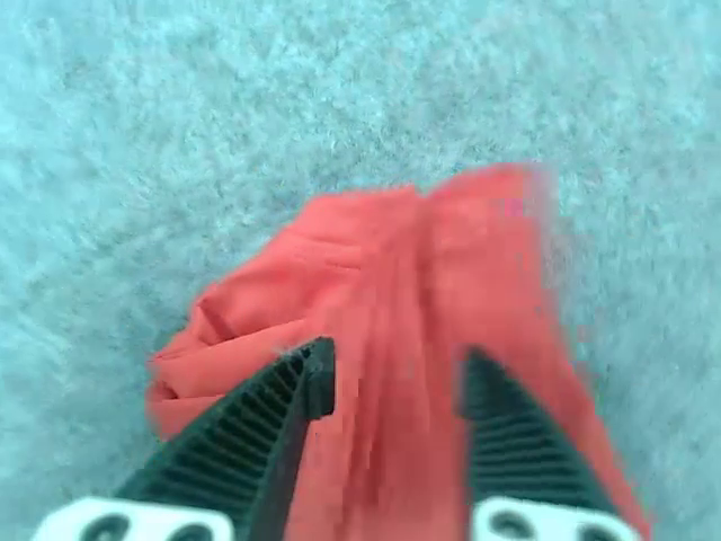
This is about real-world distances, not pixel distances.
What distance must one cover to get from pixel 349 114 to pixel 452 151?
4.5 cm

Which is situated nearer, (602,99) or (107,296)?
(107,296)

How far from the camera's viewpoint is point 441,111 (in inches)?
8.31

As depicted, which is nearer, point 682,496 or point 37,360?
point 37,360

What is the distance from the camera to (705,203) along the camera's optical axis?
0.224 metres

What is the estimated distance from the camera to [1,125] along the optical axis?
189 mm

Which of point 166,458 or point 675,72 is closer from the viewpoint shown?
point 166,458

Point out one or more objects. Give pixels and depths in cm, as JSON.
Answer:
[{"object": "red shirt", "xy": [394, 271], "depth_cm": 16.9}]

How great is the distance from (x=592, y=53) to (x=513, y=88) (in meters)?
0.041

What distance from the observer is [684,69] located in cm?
22.8

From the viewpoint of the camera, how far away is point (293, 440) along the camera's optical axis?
103mm

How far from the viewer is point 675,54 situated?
0.228 m

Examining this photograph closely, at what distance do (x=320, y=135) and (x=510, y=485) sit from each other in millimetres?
155

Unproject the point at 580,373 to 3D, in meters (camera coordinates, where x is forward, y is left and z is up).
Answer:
(0.211, -0.086, -0.042)

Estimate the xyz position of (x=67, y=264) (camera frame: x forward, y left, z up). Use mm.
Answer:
(189, 113, 2)

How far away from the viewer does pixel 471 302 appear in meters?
0.170

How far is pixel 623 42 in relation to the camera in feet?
0.739

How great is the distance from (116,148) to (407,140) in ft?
0.369
